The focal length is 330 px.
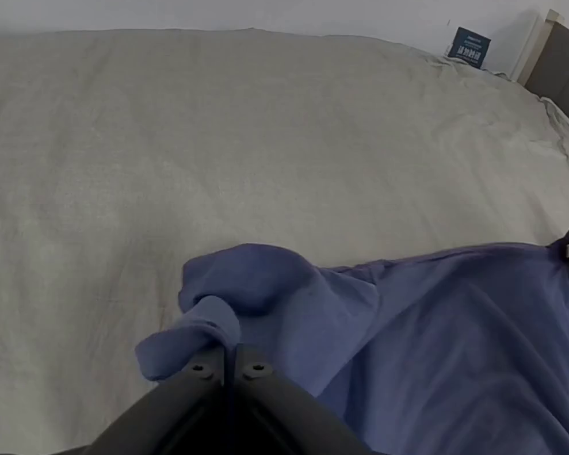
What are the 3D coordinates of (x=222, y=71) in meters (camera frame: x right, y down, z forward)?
(-0.091, -0.246, 0.468)

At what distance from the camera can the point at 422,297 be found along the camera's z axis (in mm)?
261

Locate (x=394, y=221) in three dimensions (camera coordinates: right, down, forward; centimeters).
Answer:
(11.6, -0.5, 33.4)

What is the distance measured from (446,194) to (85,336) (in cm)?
41.4

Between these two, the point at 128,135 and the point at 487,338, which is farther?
the point at 128,135

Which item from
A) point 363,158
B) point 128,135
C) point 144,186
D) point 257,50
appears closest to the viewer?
point 144,186

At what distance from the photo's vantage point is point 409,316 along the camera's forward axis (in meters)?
0.25

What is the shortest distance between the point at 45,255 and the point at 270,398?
0.23 meters

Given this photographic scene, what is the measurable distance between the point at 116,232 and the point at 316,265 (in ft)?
0.56

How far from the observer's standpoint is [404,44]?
822mm

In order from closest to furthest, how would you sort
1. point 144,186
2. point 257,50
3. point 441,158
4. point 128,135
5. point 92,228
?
point 92,228
point 144,186
point 128,135
point 441,158
point 257,50

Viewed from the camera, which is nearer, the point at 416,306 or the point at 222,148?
the point at 416,306

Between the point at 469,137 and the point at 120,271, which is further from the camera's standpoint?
the point at 469,137

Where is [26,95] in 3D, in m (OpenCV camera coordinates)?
(-0.356, -0.184, 0.331)

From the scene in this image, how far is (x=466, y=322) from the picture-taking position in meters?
0.26

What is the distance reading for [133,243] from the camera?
0.799ft

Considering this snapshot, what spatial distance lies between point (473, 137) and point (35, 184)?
0.65m

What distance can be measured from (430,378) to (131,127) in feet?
1.27

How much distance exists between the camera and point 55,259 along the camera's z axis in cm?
21.3

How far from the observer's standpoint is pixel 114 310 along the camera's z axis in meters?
0.21

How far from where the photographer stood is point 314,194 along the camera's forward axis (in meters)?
0.33

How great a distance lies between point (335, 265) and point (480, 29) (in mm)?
1059

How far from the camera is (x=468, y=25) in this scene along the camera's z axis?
81.3 centimetres
